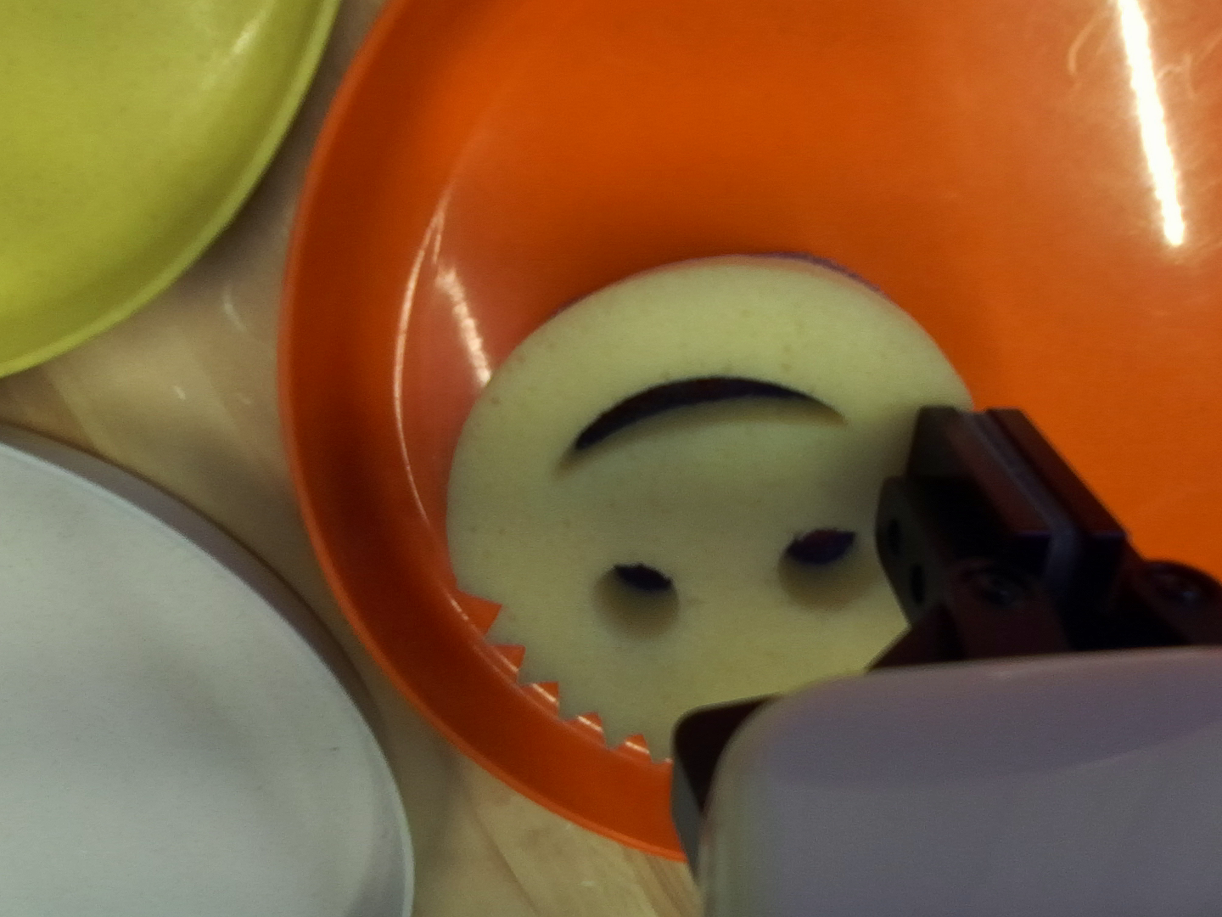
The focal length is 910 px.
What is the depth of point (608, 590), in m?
0.183
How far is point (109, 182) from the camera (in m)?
0.187
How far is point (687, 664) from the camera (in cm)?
18.1
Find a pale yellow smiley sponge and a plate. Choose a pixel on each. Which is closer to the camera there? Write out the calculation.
Pale yellow smiley sponge: pixel (692, 349), depth: about 15.1 cm
Plate: pixel (742, 136), depth: about 17.9 cm
Comparison: 15.1 < 17.9
Closer to the camera: pale yellow smiley sponge
